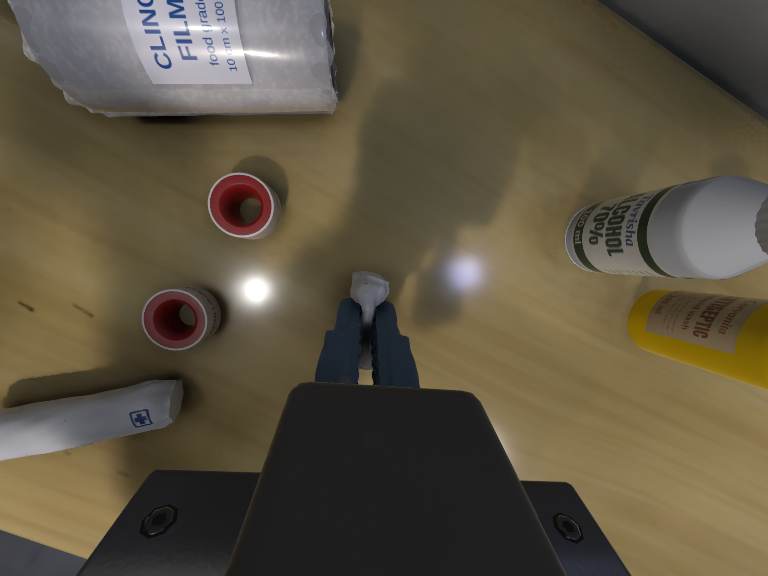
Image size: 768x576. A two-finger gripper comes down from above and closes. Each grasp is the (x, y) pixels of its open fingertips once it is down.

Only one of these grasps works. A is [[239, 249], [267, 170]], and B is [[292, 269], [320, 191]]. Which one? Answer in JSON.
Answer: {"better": "A", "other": "misses"}

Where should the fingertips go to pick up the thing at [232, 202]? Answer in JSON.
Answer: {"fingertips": [[231, 254], [269, 163]]}

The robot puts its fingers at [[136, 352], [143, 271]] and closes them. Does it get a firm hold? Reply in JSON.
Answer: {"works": false, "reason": "slips"}

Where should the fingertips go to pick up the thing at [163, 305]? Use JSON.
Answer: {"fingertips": [[169, 269], [208, 359]]}

